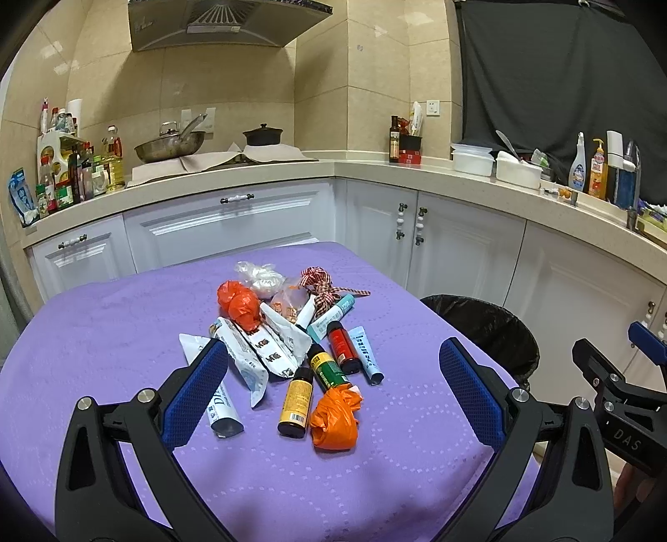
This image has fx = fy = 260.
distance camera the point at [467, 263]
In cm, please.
Close to 64.9 cm.
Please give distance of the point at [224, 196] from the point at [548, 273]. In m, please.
Roughly 0.957 m in a straight line.
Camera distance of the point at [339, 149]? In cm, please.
110.1 cm, roughly.
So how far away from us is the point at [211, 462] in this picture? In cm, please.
It's roughly 14.8 cm from the lens.
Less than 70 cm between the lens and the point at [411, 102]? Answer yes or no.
no
